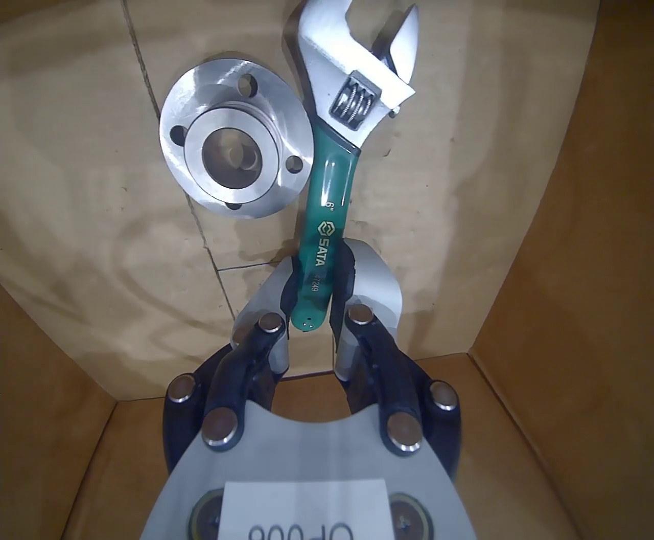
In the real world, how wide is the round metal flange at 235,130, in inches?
2.1 in
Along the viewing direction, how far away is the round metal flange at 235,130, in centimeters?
8.6 cm
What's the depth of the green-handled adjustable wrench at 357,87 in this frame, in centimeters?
8.3 cm
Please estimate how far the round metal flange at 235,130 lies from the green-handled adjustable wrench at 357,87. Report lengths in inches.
1.8 in
